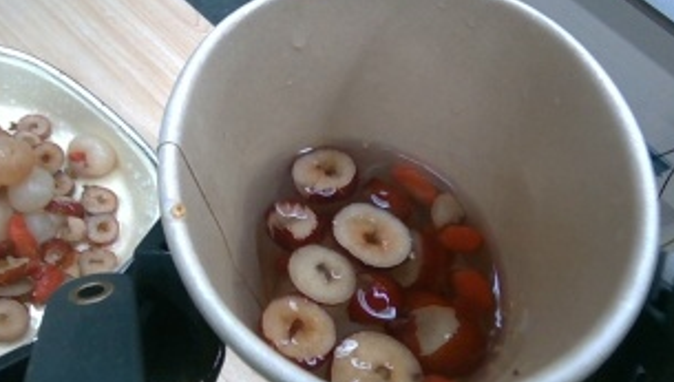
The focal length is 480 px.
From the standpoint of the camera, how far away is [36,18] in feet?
1.356

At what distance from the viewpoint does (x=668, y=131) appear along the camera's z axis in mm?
1184

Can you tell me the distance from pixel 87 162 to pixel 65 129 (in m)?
0.027

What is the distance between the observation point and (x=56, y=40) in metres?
0.408

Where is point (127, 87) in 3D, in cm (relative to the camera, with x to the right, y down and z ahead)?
(-18.3, -9.1, 41.2)

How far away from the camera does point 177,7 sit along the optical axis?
0.503 m

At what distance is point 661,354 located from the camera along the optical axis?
0.221ft

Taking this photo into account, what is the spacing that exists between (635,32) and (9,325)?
51.95 inches

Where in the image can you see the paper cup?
(409, 202)

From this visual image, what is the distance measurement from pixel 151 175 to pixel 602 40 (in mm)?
1252

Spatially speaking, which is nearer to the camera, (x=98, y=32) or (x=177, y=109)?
(x=177, y=109)

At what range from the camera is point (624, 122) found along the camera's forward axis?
77 mm

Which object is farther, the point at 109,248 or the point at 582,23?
the point at 582,23

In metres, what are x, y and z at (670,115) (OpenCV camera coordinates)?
(0.817, -0.184, 1.164)

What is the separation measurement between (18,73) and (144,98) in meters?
0.186

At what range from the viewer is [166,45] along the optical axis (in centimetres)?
46.2

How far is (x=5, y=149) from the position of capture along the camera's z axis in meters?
0.188

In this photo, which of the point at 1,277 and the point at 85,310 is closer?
the point at 85,310
